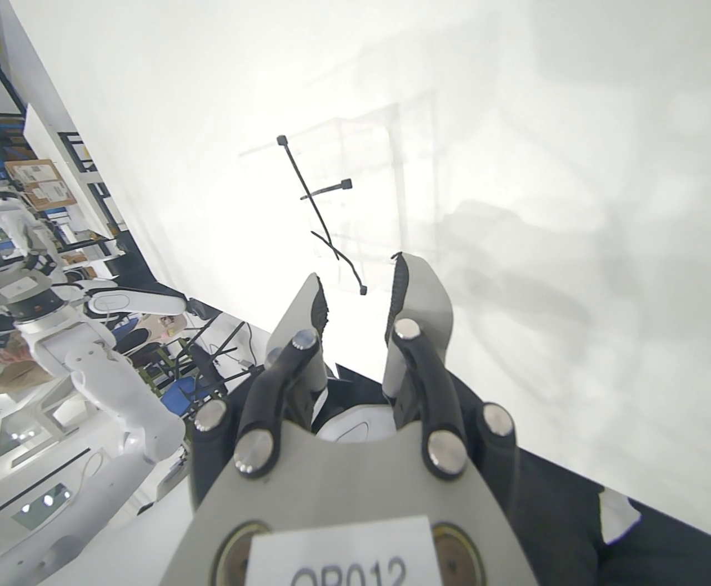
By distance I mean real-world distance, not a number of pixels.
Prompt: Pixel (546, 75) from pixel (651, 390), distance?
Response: 15.2 centimeters

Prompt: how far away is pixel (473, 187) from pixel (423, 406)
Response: 11.2 centimeters

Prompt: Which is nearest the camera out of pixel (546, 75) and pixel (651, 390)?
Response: Pixel (546, 75)

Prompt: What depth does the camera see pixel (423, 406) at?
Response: 6.6 centimeters

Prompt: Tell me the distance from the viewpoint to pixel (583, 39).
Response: 9.0 centimeters

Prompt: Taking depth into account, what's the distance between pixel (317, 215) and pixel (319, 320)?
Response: 12.5 centimeters

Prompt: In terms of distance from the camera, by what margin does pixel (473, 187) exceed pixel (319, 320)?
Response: 2.5 centimeters

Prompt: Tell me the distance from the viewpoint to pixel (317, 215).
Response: 20.8 centimeters

